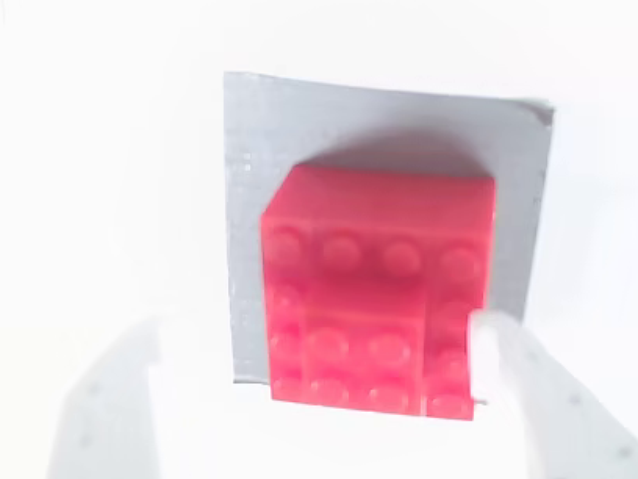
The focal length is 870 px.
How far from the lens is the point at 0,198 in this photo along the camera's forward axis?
14.9 cm

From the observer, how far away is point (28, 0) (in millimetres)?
130

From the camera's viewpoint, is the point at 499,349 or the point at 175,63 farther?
the point at 175,63

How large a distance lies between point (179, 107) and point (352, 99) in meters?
0.03

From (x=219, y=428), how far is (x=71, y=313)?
3.6cm

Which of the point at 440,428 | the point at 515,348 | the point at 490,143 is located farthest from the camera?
the point at 440,428

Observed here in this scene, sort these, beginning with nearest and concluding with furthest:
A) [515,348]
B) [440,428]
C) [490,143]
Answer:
[515,348], [490,143], [440,428]

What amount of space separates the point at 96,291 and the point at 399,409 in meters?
0.07

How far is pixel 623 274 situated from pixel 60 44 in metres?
0.10

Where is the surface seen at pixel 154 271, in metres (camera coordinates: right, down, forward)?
(-0.029, 0.006, 0.147)

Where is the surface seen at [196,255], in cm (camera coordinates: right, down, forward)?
(-2.1, 0.3, 14.4)

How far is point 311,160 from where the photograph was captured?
132mm

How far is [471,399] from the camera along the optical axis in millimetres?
122

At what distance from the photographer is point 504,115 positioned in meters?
0.12

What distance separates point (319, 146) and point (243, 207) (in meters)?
0.02

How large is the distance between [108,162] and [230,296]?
1.22 inches

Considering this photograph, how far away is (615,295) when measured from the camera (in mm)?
131

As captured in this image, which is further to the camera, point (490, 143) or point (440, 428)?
point (440, 428)

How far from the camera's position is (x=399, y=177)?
0.13 meters

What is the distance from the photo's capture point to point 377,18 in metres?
0.12

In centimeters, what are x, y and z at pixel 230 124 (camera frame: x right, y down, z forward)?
(-1.4, -1.8, 13.2)

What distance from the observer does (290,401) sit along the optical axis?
130 millimetres

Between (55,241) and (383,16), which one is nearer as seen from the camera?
(383,16)
